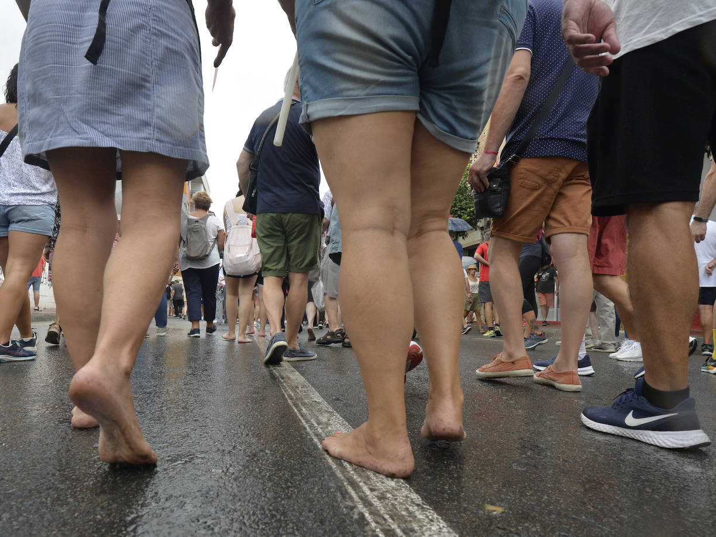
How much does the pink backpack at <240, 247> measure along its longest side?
0.5 metres
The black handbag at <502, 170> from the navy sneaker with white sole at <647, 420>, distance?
1.0 metres
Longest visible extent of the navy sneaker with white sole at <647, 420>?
0.3 metres
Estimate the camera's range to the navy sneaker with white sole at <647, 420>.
1.6 metres
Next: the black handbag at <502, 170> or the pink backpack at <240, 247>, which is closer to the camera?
The black handbag
